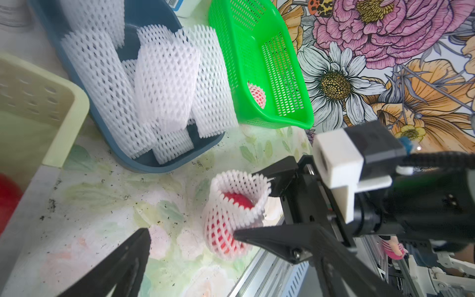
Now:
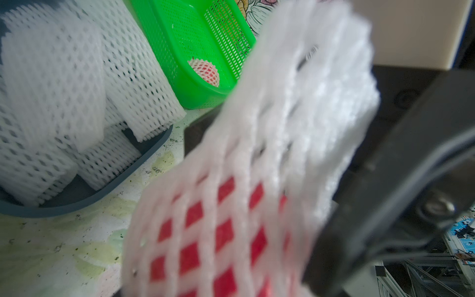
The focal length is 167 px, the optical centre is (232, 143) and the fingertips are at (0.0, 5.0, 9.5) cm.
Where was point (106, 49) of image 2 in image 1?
[199, 66]
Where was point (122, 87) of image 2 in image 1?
[200, 94]
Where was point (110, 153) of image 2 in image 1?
[176, 139]
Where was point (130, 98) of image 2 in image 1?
[204, 103]
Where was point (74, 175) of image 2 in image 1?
[151, 147]
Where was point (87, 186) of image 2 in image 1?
[154, 158]
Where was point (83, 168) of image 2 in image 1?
[157, 145]
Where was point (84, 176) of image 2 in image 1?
[155, 151]
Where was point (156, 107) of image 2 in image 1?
[220, 115]
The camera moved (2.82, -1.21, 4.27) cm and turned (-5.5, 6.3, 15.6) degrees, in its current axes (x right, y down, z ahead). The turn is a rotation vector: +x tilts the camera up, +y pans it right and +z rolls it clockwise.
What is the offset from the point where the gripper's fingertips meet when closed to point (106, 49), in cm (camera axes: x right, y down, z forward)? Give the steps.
In image 1: (199, 66)
Lens distortion: small
With the camera's turn undone = (199, 66) rotated by (5.5, -6.3, -15.6) degrees = (154, 58)
Parallax in x = 154 - 106 = 48 px
Pixels from centre = 154 - 232 = -78 px
Depth = (focal length * move right - pixels from centre * move ahead) / parallax = (167 * 2.82 - (-78) * 4.27) / 48 = (470.94 - (-333.06)) / 48 = 804 / 48 = 16.8 cm
Right of the camera ~ -12.7 cm
Down from the camera ~ -8.9 cm
Offset = (right, down, depth) - fingertips = (-12.7, -8.9, 16.8) - (0.0, 5.0, 9.5) = (-12.7, -13.9, 7.3) cm
If I closed now, would that point be between the fingertips? no
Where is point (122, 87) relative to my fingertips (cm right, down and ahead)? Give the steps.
In image 1: (200, 94)
Lens distortion: small
With the camera's turn undone = (200, 94) rotated by (5.5, -6.3, -15.6) degrees = (164, 88)
Parallax in x = 164 - 122 = 42 px
Pixels from centre = 164 - 232 = -68 px
Depth = (focal length * move right - pixels from centre * move ahead) / parallax = (167 * 2.82 - (-68) * 4.27) / 42 = (470.94 - (-290.36)) / 42 = 761.3 / 42 = 18.1 cm
Right of the camera ~ -12.0 cm
Down from the camera ~ -5.7 cm
Offset = (right, down, depth) - fingertips = (-12.0, -5.7, 18.1) - (0.0, 5.0, 9.5) = (-12.0, -10.7, 8.6) cm
If I closed now, would that point be between the fingertips? no
